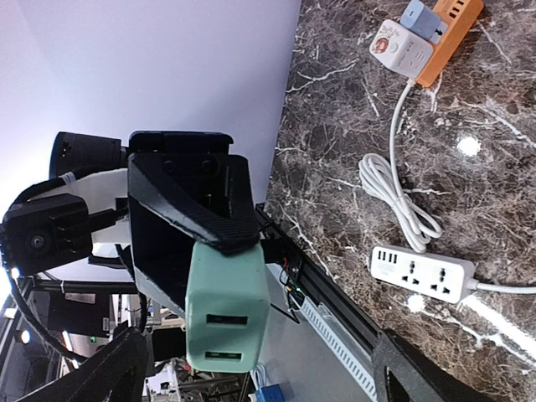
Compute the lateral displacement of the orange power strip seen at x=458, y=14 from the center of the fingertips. Right: 0.250 m
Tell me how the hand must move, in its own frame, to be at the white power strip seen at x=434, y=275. Right: 0.216 m, then down: 0.127 m, then forward: 0.174 m
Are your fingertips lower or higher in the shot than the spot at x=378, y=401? Higher
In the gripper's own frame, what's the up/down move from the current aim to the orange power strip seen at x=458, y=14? Up: 0.194 m
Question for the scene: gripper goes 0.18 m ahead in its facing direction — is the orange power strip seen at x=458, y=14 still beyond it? Yep
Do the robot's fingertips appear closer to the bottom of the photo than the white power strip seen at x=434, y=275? Yep
